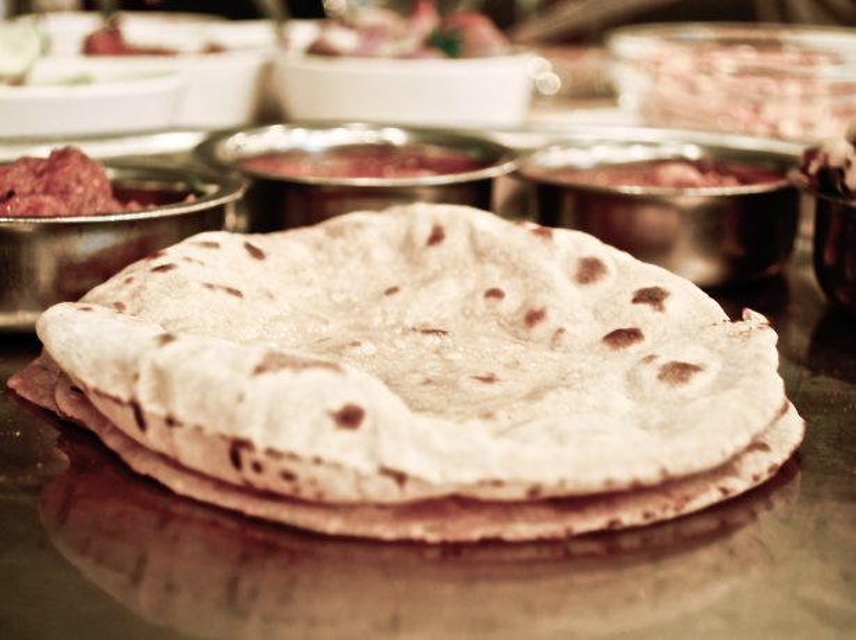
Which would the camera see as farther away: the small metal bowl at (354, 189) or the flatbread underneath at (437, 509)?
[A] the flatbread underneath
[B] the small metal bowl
B

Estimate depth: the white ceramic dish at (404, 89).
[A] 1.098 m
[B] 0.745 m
B

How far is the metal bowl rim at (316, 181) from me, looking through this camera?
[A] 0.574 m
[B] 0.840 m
A

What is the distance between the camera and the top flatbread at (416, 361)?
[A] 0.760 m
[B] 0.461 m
B

